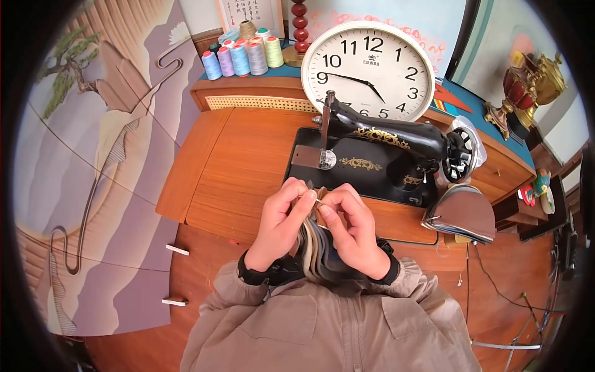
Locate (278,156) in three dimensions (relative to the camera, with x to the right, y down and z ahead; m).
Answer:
(-0.069, -0.092, 0.502)

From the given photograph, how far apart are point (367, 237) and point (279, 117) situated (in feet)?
1.519

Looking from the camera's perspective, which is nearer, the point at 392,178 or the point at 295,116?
the point at 392,178

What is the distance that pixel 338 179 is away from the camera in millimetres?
513

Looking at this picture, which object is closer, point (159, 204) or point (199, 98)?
point (159, 204)

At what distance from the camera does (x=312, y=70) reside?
0.393 metres

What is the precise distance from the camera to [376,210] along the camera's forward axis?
45.2cm

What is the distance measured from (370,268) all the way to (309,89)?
0.428 meters

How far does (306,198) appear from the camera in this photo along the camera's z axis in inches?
9.27

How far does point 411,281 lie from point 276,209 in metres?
0.257

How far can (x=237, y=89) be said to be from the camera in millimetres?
541

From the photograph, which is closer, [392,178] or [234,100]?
[392,178]

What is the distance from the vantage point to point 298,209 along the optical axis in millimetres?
230

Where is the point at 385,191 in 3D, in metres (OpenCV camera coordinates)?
(0.225, -0.001, 0.498)

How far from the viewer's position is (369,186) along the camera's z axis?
1.635ft

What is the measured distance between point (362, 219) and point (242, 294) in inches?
8.90

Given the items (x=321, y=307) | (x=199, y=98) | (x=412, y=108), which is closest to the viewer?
(x=321, y=307)

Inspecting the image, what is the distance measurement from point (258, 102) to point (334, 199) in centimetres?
48.6

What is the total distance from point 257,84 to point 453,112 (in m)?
0.647

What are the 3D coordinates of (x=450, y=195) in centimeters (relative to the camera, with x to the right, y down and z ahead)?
(34.5, 0.9, 35.6)

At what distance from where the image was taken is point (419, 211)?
0.438 metres

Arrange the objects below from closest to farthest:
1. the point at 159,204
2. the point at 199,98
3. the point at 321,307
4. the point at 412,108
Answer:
the point at 321,307 < the point at 412,108 < the point at 159,204 < the point at 199,98

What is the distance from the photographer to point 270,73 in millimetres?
517
